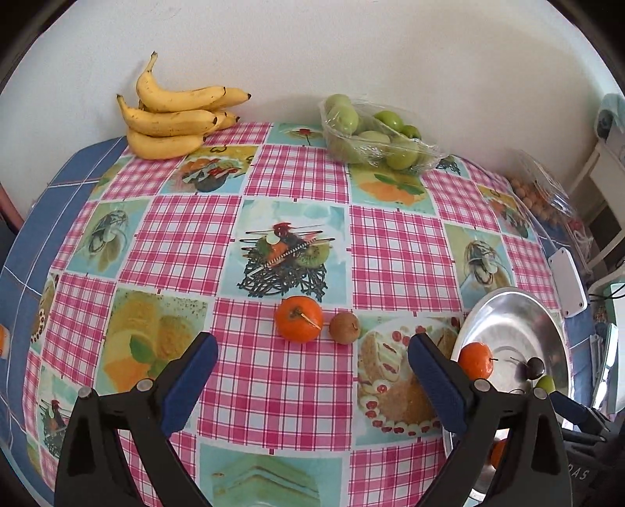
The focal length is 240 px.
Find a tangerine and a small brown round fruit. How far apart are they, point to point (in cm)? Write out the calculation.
Tangerine: pixel (293, 314), depth ≈ 17.1 cm
Small brown round fruit: pixel (343, 324), depth ≈ 18.1 cm
Gap across the image ≈ 3.9 cm
Depth gap = 18.1 - 17.1 = 1.0 cm
Straight-line distance = √(gap across the image² + depth gap²) = √(3.9² + 1.0²) = 4.0 cm
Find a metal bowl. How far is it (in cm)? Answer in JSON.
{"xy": [506, 310], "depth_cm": 20.6}
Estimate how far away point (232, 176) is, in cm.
28.2
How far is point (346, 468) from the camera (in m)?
0.140
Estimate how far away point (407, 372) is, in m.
0.185
